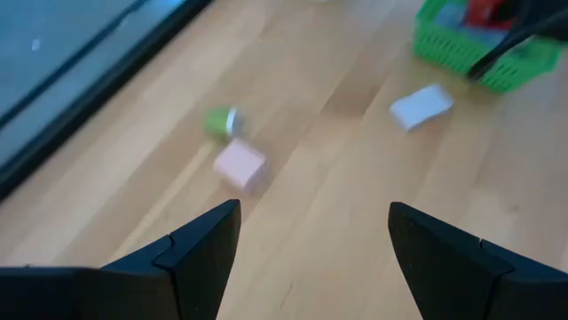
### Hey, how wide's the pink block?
About 50mm, judging by the image.

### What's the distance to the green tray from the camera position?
341mm or so.

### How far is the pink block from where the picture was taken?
Depth: 300mm.

